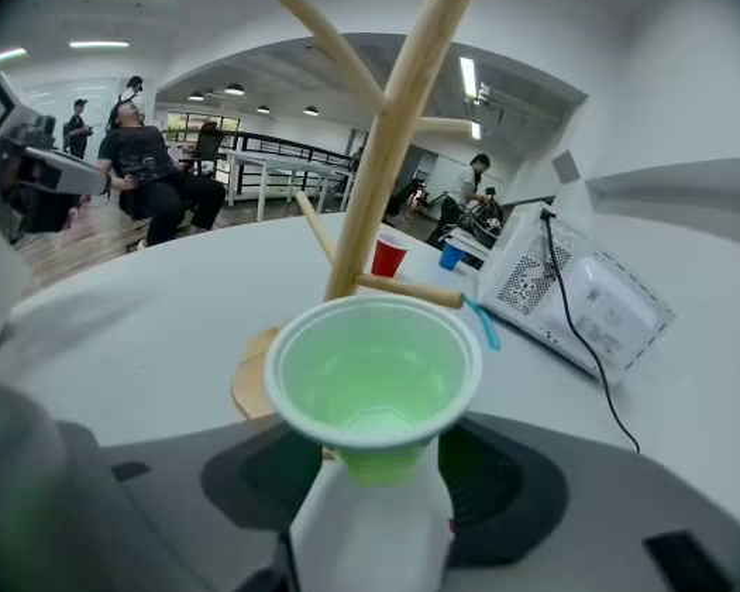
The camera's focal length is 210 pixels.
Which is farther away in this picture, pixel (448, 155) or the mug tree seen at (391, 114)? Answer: pixel (448, 155)
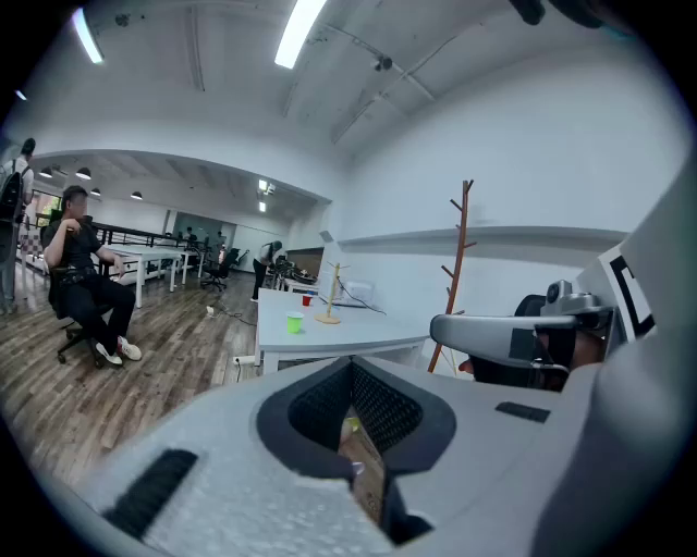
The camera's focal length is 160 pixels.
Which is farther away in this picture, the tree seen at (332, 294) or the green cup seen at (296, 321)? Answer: tree
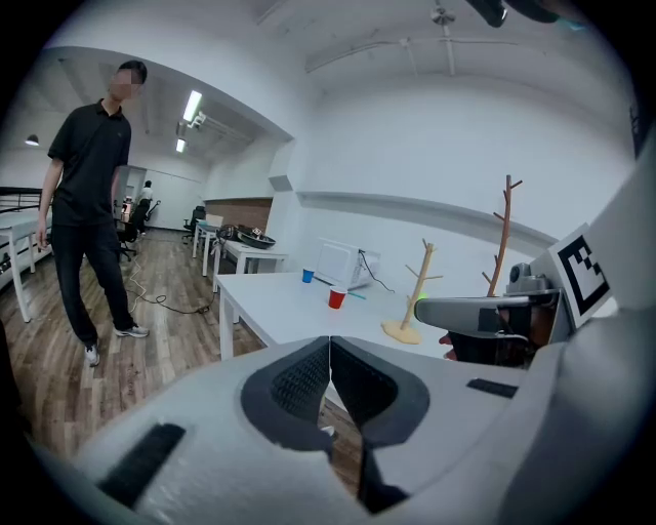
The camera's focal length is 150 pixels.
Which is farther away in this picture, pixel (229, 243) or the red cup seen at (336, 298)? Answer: pixel (229, 243)
